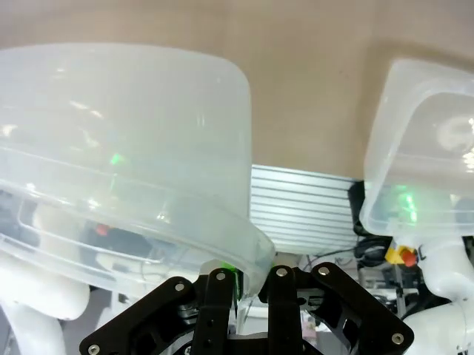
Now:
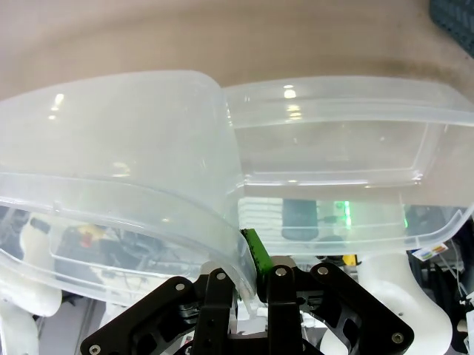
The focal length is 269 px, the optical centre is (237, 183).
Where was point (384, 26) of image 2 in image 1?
out of view
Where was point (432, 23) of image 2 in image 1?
out of view
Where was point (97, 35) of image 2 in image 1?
out of view
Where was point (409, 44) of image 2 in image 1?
out of view
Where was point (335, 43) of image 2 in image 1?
out of view
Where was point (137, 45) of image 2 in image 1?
out of view
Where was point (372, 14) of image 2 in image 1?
out of view
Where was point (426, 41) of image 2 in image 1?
out of view
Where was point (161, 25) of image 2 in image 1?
out of view
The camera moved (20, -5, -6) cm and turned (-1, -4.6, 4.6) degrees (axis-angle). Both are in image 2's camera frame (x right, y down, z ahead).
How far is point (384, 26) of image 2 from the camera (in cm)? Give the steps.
Match in image 1: out of view, so can't triangulate
Depth by eye ≈ 19.7 cm
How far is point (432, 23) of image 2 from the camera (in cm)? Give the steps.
Match in image 1: out of view, so can't triangulate
Depth by eye ≈ 17.8 cm
